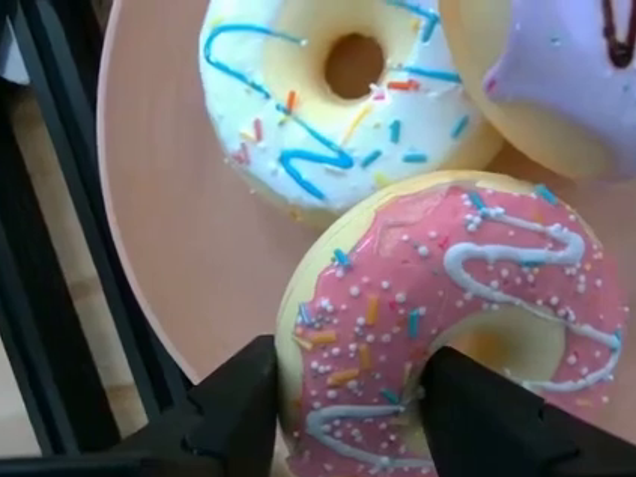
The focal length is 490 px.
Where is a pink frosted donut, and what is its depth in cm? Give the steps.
Position in the image: (463, 264)
Edge pixels: (290, 452), (584, 223)
Apparent size = √((584 - 290)² + (452 - 223)²) = 373 px
Physical size ≈ 7.4 cm
Distance from the camera = focal length × physical size / apparent size = 490 × 7.4 / 373 = 9.7 cm
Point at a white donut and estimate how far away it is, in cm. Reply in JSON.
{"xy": [321, 148], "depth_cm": 11.6}
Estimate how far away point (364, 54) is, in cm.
12.5
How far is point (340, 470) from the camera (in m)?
0.10
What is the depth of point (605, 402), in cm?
10.7
